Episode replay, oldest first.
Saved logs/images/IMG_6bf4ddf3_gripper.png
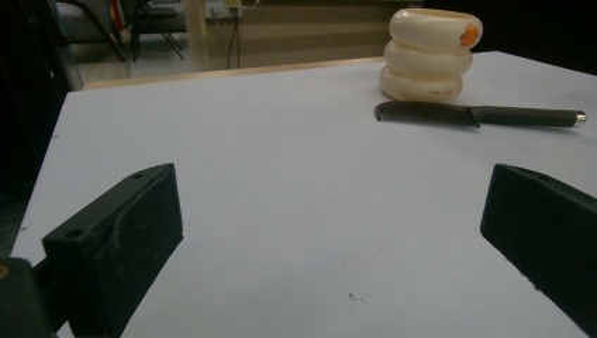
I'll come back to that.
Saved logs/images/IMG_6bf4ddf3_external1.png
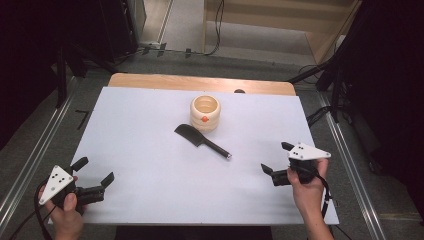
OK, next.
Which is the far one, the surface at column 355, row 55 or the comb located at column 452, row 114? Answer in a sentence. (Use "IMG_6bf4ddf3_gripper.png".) Out of the surface at column 355, row 55 and the comb located at column 452, row 114, the one further from the camera is the surface at column 355, row 55.
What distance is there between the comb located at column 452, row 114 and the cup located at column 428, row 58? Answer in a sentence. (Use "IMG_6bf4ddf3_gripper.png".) Taking depth into account, the comb located at column 452, row 114 and the cup located at column 428, row 58 are 68 millimeters apart.
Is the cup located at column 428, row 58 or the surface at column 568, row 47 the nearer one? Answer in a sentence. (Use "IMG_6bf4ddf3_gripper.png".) Between the cup located at column 428, row 58 and the surface at column 568, row 47, the one more in the foreground is the cup located at column 428, row 58.
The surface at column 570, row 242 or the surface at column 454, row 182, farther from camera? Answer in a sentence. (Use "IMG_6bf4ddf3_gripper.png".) Ranking the surface at column 570, row 242 and the surface at column 454, row 182 by depth, the farther comes out as the surface at column 454, row 182.
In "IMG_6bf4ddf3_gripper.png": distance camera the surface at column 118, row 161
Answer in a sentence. Seen from the camera, the surface at column 118, row 161 lies at a depth of 245 millimeters.
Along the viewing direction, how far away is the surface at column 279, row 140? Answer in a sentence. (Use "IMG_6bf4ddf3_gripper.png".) In camera coordinates, the surface at column 279, row 140 has a depth of 286 millimeters.
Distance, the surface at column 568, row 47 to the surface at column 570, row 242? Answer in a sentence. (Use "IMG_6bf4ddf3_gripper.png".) The actual distance between the surface at column 568, row 47 and the surface at column 570, row 242 is close to 1442 millimeters.
